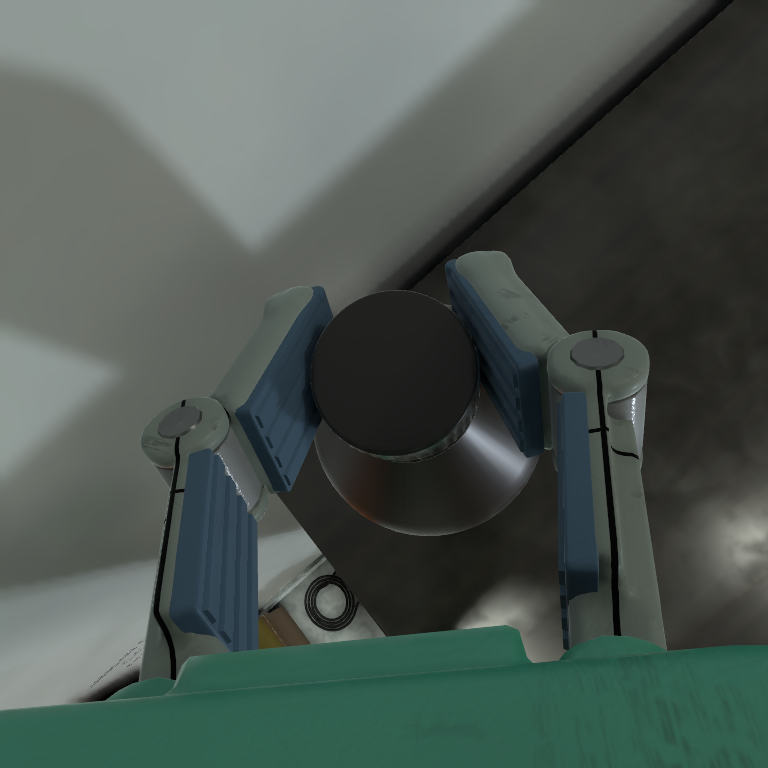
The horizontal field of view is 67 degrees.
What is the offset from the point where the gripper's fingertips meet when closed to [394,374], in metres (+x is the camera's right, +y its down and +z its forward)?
(0.000, 0.008, -0.013)

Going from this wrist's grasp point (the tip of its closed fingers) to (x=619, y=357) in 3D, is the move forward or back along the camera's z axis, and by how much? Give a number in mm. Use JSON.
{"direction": "back", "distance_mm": 41}

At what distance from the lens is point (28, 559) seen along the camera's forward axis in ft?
1.173

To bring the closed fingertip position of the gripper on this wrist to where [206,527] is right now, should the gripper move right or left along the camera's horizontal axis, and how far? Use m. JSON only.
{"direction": "left", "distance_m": 0.027}

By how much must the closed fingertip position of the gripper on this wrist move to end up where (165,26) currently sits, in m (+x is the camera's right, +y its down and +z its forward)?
(-0.063, -0.090, 0.034)

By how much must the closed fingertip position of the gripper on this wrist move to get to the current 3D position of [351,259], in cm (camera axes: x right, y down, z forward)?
(-2.1, -6.4, 21.6)

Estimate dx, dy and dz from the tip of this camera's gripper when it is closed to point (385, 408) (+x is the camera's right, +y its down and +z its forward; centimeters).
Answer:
(-0.2, 1.5, -1.4)

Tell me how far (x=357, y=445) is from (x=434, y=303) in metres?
0.032

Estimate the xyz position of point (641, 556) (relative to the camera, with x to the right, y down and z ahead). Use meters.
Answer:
(0.031, 0.021, 0.069)

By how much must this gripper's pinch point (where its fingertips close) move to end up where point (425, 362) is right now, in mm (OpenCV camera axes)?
(6, 6, -14)

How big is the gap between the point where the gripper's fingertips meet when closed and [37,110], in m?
0.118

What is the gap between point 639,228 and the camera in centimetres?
36.7

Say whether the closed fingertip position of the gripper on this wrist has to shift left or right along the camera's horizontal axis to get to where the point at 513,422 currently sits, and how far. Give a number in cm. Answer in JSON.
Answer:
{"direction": "right", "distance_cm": 2.1}

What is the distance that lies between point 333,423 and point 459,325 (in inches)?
1.23

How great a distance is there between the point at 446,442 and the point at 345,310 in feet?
0.112

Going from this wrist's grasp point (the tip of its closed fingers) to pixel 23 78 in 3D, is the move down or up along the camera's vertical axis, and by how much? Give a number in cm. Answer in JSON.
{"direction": "up", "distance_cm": 6.7}

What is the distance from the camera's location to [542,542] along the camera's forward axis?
344 millimetres

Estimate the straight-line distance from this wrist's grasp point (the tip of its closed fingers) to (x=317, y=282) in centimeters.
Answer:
21.9

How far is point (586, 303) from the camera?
0.365 meters

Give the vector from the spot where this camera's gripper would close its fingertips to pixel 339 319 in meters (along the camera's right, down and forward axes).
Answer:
(-0.011, -0.003, -0.009)
